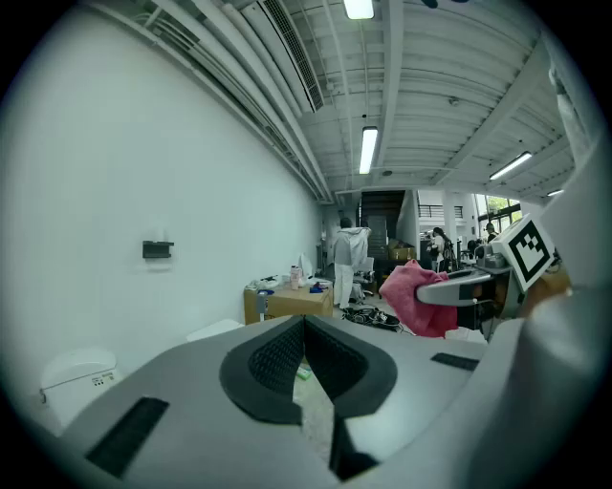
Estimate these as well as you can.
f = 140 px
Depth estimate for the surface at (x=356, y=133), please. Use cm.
Looking through the camera, the surface at (x=356, y=133) is about 187.8 cm away.
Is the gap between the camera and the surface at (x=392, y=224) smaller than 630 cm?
Yes
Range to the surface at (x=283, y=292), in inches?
From where the picture was taken, the surface at (x=283, y=292) is about 54.1 in away.
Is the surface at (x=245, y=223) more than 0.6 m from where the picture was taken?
Yes
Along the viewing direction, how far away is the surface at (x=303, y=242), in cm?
The surface at (x=303, y=242) appears at a camera distance of 305.8 cm.
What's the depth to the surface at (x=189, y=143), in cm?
From where the picture was taken, the surface at (x=189, y=143) is about 74.8 cm away.
